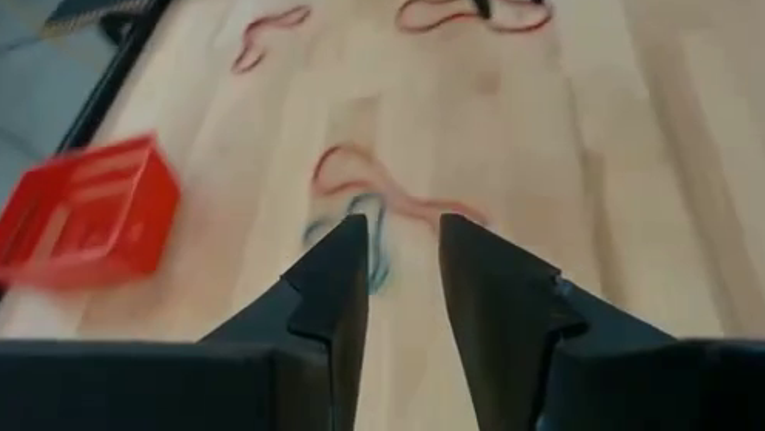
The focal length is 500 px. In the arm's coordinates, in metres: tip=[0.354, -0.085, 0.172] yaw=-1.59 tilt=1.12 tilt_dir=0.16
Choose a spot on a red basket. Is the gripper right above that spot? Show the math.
Red basket: at (84, 223)
Going straight down, the gripper lands: below the picture
Error right in the picture ≈ -0.345 m
Error up in the picture ≈ 0.204 m
Picture right, in the arm's axes = (cos(yaw), sin(yaw)) = (cos(-1.59), sin(-1.59)) = (-0.019, -1.000)
Picture up, in the arm's axes = (-sin(yaw), cos(yaw)) = (1.000, -0.019)
Move = error right × picture right + error up × picture up = -0.345 × (-0.019, -1.000) + 0.204 × (1.000, -0.019) = (0.211, 0.341) m
Target = tip + move = (0.354, -0.085) + (0.211, 0.341) = (0.565, 0.256) m
Distance to move = √(0.211² + 0.341²) = 0.401 m
Lined up (within 0.02 m)? 0.401 ≥ 0.02, so no
